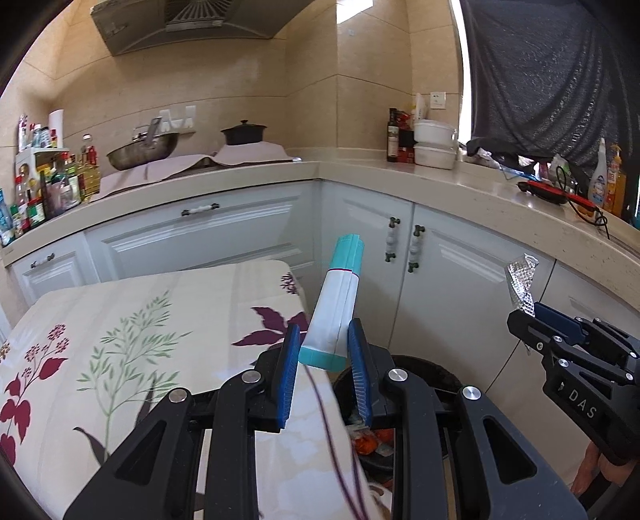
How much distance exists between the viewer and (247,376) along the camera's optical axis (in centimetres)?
7.7

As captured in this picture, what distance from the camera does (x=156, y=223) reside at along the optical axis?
577mm

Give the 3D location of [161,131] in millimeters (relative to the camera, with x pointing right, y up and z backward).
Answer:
(-735, 621, -806)

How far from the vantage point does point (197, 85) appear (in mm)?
828

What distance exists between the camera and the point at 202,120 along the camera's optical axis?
3.058ft

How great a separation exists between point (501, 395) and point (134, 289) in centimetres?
83.5

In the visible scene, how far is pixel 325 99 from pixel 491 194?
795 mm

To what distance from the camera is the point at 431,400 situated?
63mm

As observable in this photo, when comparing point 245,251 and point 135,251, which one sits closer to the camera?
point 135,251

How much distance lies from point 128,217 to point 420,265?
796 mm

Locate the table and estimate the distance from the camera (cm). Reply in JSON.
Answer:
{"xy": [120, 320], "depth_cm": 30.7}

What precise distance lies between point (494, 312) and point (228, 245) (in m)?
0.747

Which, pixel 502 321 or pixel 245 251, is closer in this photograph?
pixel 502 321

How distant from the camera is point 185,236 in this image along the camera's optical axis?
2.116 feet

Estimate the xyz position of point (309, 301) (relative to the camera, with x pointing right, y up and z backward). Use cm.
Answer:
(-6.1, -13.8, -103.2)

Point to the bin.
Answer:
[424,372]

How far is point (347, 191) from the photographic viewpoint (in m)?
0.718

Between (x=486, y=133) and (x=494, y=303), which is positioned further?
(x=486, y=133)

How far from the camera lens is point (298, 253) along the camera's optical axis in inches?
35.43
